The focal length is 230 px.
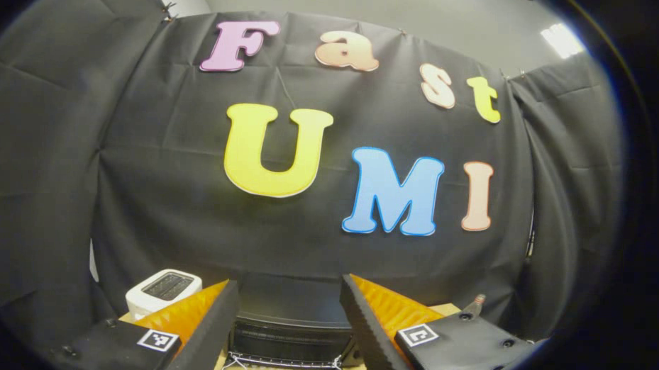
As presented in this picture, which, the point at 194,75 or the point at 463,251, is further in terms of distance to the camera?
the point at 463,251

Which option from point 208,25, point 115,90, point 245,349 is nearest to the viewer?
point 245,349

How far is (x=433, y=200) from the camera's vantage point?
76.0cm

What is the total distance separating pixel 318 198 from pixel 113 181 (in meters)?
0.740

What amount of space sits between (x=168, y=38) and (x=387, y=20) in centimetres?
106.3

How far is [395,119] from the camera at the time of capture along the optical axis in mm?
754

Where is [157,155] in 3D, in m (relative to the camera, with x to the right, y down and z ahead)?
(-0.563, -0.112, 0.589)

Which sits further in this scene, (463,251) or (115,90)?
(463,251)

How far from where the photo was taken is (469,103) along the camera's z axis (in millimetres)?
815

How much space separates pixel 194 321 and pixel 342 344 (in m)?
0.509

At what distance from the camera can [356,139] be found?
730 mm

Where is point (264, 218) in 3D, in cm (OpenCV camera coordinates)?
(-19.3, 11.8, 66.1)

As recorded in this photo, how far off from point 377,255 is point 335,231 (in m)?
0.178

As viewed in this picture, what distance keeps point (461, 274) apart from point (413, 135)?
0.686 metres

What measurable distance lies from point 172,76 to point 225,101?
28.4 cm

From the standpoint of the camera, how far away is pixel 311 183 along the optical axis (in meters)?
0.689

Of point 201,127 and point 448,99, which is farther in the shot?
point 448,99

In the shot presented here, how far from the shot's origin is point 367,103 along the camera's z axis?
2.429ft

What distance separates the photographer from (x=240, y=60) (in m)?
0.686

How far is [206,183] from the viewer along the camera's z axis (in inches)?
24.73

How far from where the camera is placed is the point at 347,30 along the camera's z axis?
760mm

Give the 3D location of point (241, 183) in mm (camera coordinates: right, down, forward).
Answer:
(-263, -6, 644)

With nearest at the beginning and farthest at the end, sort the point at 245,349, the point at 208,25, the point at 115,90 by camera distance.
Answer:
the point at 245,349 < the point at 115,90 < the point at 208,25
